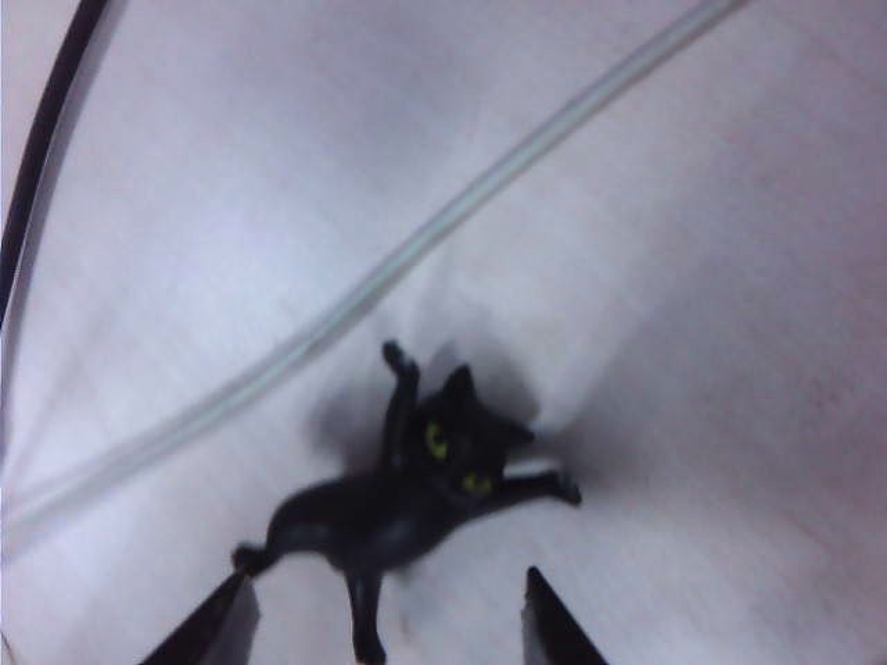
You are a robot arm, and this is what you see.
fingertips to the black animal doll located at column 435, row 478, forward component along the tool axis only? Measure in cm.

About 1.4 centimeters.

